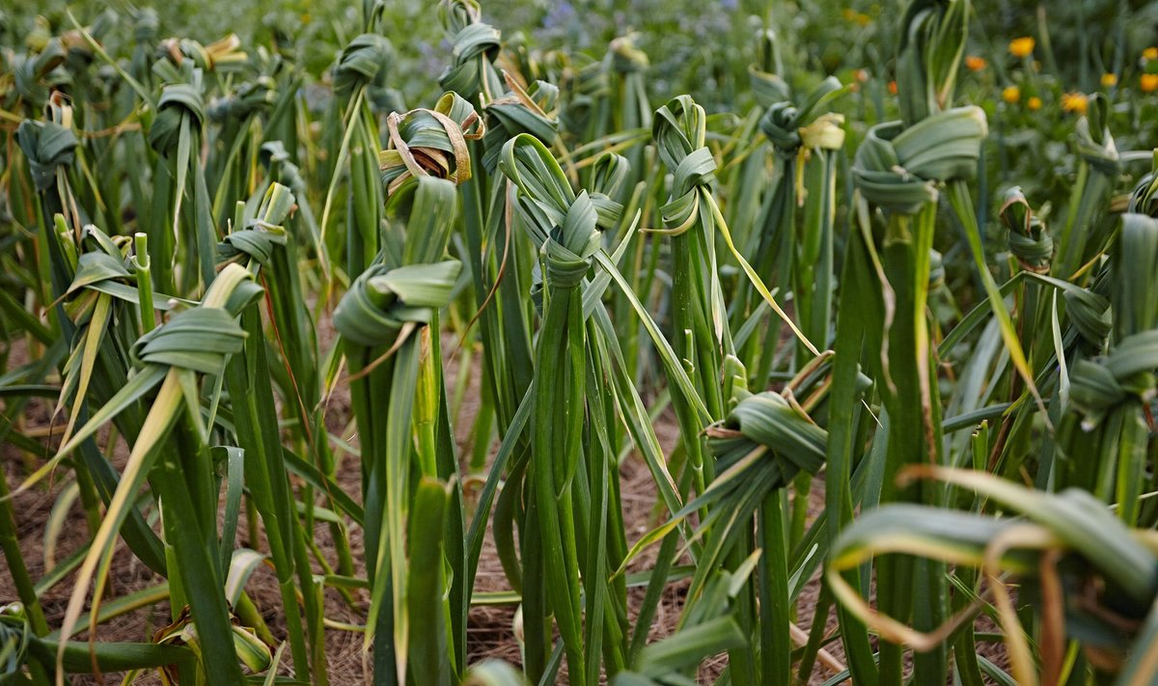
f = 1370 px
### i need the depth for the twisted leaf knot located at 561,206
112.4 cm

